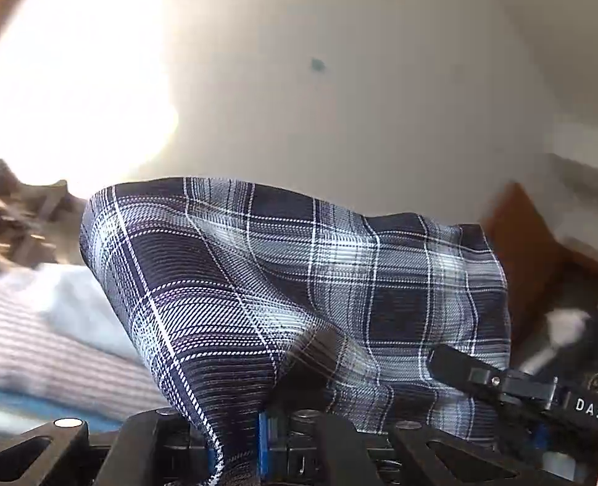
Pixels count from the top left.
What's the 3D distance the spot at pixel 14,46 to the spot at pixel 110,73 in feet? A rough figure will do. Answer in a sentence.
The spot at pixel 14,46 and the spot at pixel 110,73 sit about 1 foot from each other.
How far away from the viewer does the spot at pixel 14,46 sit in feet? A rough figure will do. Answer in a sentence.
Measured from the camera, the spot at pixel 14,46 is 4 feet away.
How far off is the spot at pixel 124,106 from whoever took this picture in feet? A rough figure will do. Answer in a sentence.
The camera sees the spot at pixel 124,106 at a depth of 5 feet.
